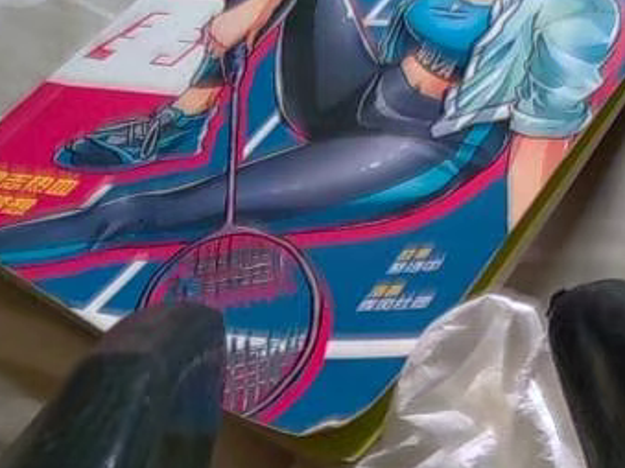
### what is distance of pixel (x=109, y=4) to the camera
About 25.8 centimetres

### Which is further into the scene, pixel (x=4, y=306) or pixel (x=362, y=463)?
Pixel (x=4, y=306)

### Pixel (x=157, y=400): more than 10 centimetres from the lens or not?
No

